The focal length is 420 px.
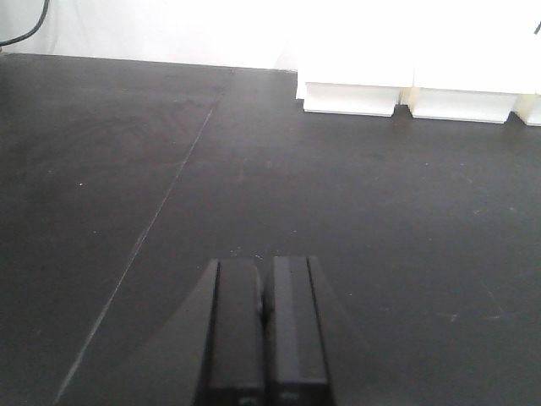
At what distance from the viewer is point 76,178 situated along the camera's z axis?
43.5 cm

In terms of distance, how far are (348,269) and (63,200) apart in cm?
27.1

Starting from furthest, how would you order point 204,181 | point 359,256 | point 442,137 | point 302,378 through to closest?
point 442,137
point 204,181
point 359,256
point 302,378

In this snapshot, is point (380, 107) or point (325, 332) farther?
point (380, 107)

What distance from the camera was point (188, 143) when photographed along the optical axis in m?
0.515

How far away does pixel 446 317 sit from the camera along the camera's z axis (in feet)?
0.980

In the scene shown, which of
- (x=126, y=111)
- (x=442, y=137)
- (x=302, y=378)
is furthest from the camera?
(x=126, y=111)

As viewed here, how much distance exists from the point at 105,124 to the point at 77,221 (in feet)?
0.700

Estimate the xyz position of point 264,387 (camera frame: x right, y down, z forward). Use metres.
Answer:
(0.000, 0.035, 0.072)

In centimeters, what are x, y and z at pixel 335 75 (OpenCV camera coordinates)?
(9.8, -14.5, 56.8)

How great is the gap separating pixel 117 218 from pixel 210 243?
0.093 metres

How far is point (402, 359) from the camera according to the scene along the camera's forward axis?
268mm

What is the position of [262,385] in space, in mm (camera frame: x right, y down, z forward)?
(0, 34, 71)

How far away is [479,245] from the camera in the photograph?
369 millimetres

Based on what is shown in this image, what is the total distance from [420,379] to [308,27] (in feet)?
1.657

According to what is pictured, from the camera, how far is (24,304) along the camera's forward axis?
0.965 ft

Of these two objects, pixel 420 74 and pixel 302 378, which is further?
pixel 420 74

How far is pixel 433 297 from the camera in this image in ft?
1.031

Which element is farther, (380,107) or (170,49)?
(170,49)

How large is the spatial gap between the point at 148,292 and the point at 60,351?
0.067m

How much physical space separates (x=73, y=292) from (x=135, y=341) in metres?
0.068

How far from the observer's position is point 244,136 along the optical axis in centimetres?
53.7

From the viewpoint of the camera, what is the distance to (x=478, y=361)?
26.9 cm
